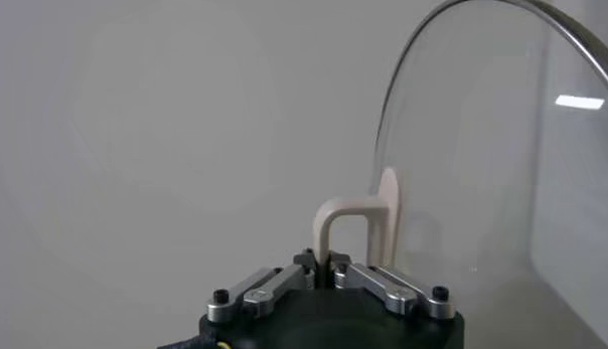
How far does pixel 52,280 lie from the point of view of this shot?
About 80.3 cm
Give me the range from the camera to pixel 28,85.
About 68.5 cm
Tell me how much more distant pixel 43,259 is than pixel 144,45.
About 17.6 cm
What distance is there between pixel 43,108 and pixel 21,44?
About 12.6 cm
Tell me which of pixel 309,50 and pixel 43,108 is more distant from the lens.
Pixel 43,108
